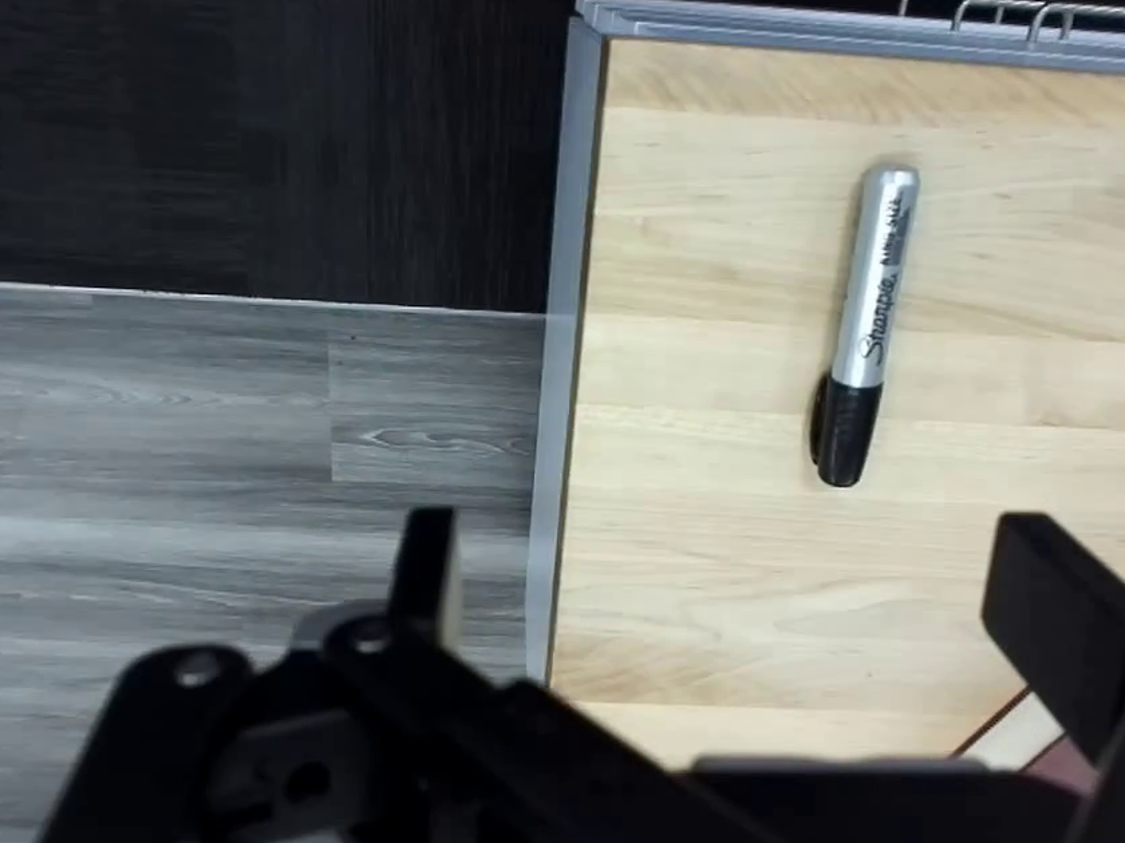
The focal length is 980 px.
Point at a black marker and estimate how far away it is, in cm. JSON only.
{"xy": [864, 328], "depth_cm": 40.4}
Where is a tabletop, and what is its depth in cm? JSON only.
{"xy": [1088, 400], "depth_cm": 44.4}
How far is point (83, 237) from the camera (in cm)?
123.6
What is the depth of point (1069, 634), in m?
0.137
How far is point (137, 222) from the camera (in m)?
1.231
